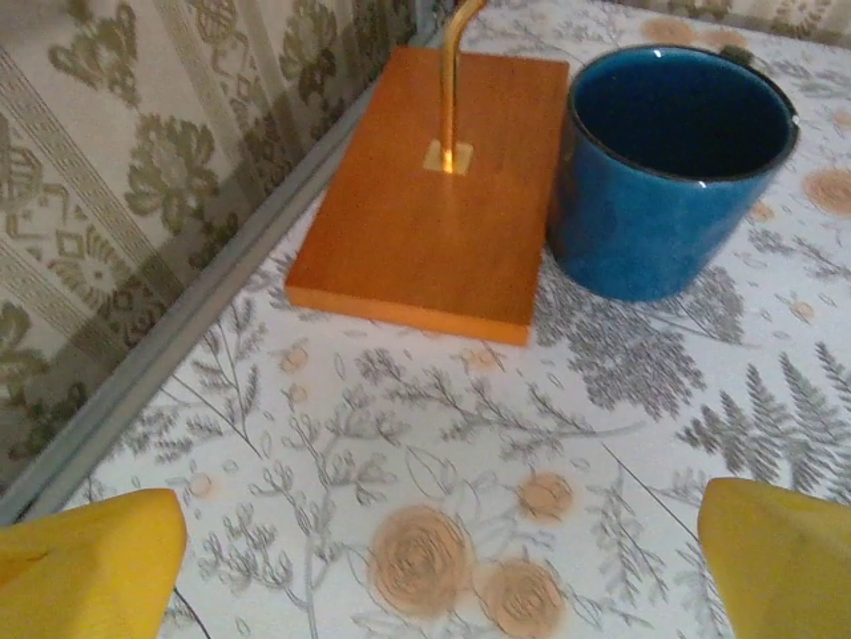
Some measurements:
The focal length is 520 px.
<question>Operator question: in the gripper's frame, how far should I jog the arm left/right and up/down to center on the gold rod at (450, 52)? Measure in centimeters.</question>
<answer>right 0.7 centimeters; up 7.9 centimeters</answer>
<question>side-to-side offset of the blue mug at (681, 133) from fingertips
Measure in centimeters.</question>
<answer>right 11.9 centimeters</answer>
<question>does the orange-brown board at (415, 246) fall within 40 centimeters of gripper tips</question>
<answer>yes</answer>
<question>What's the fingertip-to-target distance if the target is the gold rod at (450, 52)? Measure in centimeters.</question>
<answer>approx. 21.8 centimeters</answer>
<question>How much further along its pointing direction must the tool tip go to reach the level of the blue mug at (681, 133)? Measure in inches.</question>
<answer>approx. 7.6 inches</answer>
